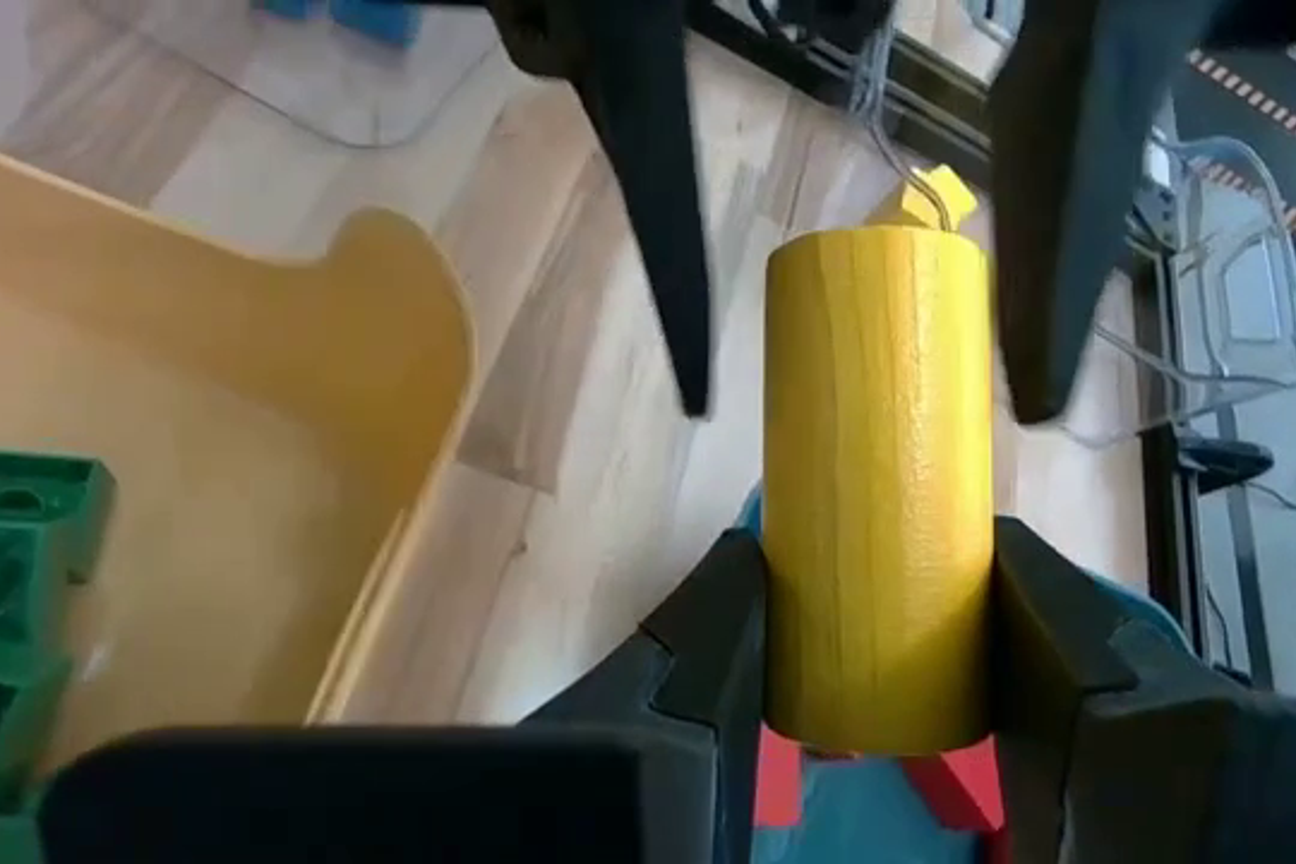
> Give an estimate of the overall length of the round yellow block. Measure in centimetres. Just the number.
6.1
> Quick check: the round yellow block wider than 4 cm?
No
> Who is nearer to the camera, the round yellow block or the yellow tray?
round yellow block
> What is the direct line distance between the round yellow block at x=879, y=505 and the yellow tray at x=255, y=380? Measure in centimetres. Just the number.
25.2
